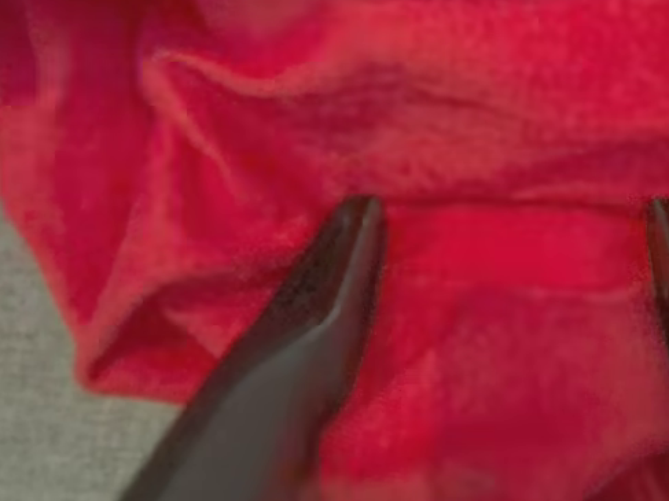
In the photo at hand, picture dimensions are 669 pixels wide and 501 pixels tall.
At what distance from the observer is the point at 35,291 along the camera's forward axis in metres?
0.12

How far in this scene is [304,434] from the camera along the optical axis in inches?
3.11

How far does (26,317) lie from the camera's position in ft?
0.41

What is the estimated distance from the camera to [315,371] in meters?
0.08

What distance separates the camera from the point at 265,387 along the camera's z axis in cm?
7.7

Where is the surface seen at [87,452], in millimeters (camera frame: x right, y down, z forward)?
(-36, 30, 115)

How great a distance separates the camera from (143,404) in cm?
11.4

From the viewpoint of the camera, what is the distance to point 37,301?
0.410ft

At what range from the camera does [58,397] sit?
0.391 ft

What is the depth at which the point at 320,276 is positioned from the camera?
0.09m

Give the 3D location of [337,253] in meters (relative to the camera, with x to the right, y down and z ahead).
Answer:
(0.001, 0.000, 0.091)
